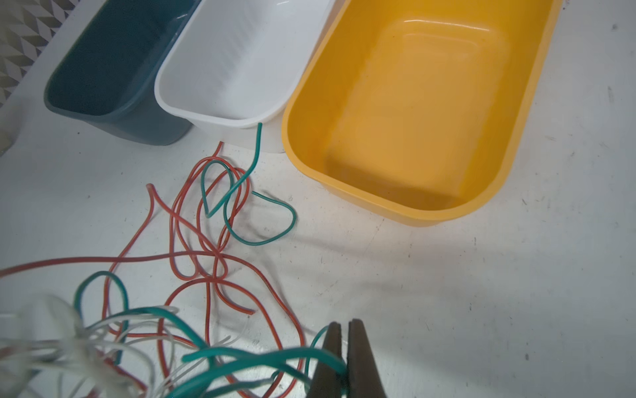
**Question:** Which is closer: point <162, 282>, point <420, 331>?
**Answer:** point <420, 331>

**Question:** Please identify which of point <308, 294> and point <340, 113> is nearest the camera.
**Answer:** point <308, 294>

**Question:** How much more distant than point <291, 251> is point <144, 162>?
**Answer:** approximately 0.097 m

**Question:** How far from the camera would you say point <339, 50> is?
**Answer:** approximately 0.213 m

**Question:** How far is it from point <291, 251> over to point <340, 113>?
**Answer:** approximately 0.148 m

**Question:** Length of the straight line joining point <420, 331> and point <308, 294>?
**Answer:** approximately 0.093 m

